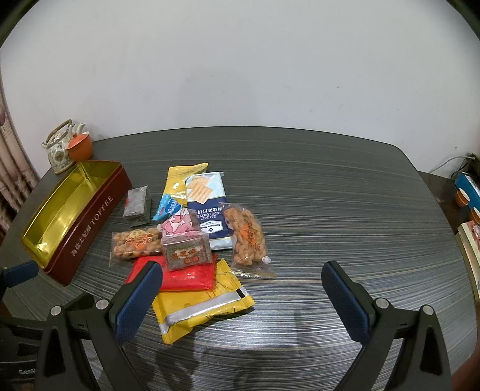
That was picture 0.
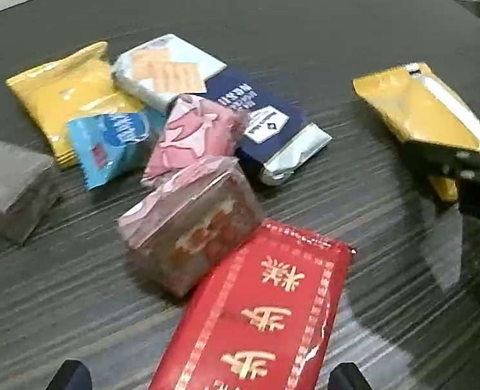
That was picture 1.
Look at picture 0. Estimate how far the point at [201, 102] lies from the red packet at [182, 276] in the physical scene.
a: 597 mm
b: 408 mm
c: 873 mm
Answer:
b
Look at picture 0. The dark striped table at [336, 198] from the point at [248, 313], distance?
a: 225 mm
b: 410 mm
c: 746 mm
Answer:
a
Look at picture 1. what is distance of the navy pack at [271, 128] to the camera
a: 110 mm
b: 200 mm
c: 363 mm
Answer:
b
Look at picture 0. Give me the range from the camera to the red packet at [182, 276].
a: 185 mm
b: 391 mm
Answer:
a
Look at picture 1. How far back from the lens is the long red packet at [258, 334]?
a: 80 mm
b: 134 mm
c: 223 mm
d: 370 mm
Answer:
b
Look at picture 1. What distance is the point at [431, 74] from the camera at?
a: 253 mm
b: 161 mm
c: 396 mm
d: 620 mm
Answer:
a
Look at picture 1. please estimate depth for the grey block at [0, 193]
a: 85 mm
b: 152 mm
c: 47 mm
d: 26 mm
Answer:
b
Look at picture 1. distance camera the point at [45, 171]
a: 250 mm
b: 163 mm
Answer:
b
